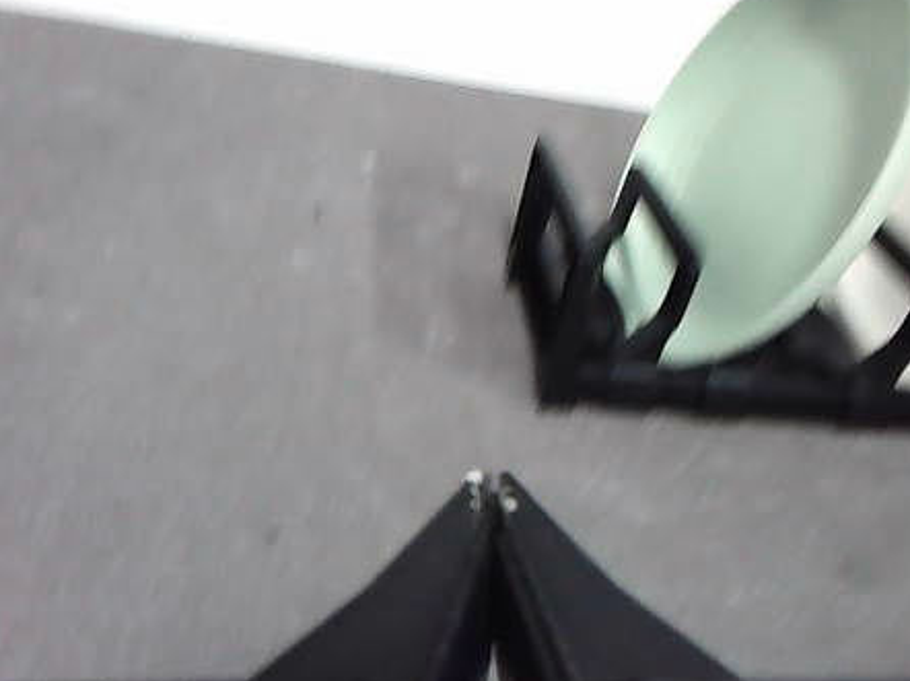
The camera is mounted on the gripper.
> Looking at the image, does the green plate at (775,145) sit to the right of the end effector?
yes
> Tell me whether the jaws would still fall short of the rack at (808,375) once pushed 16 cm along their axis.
yes
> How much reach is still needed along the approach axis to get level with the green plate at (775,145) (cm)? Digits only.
33.8
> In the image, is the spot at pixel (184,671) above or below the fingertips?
below
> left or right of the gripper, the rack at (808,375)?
right
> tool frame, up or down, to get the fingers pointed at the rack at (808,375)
down
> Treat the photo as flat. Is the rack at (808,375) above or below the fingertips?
above
